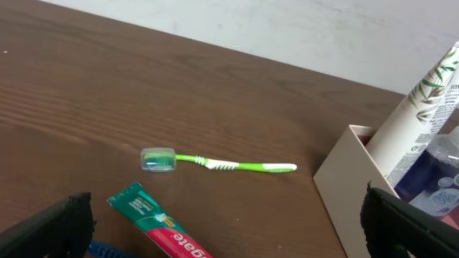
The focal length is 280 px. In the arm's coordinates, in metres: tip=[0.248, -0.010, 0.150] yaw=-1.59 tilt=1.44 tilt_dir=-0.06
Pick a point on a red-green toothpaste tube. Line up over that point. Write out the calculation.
Red-green toothpaste tube: pixel (131, 201)
Going straight down, the gripper lands: below the image
Error right in the image ≈ -0.040 m
Error up in the image ≈ 0.103 m
Image right, in the arm's axes = (cos(yaw), sin(yaw)) = (cos(-1.59), sin(-1.59)) = (-0.019, -1.000)
Image up, in the arm's axes = (-sin(yaw), cos(yaw)) = (1.000, -0.019)
Move = error right * image right + error up * image up = -0.040 * (-0.019, -1.000) + 0.103 * (1.000, -0.019) = (0.104, 0.038) m
New position = tip + move = (0.248, -0.010) + (0.104, 0.038) = (0.352, 0.028) m
Distance to move = sqrt(0.104^2 + 0.038^2) = 0.111 m
Already lined up (within 0.02 m)? 0.111 >= 0.02, so no
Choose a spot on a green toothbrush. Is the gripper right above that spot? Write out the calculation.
Green toothbrush: pixel (159, 157)
Going straight down, the gripper lands: below the image
Error right in the image ≈ -0.026 m
Error up in the image ≈ 0.162 m
Image right, in the arm's axes = (cos(yaw), sin(yaw)) = (cos(-1.59), sin(-1.59)) = (-0.019, -1.000)
Image up, in the arm's axes = (-sin(yaw), cos(yaw)) = (1.000, -0.019)
Move = error right * image right + error up * image up = -0.026 * (-0.019, -1.000) + 0.162 * (1.000, -0.019) = (0.162, 0.023) m
New position = tip + move = (0.248, -0.010) + (0.162, 0.023) = (0.410, 0.013) m
Distance to move = sqrt(0.162^2 + 0.023^2) = 0.164 m
Lined up (within 0.02 m)? 0.164 >= 0.02, so no
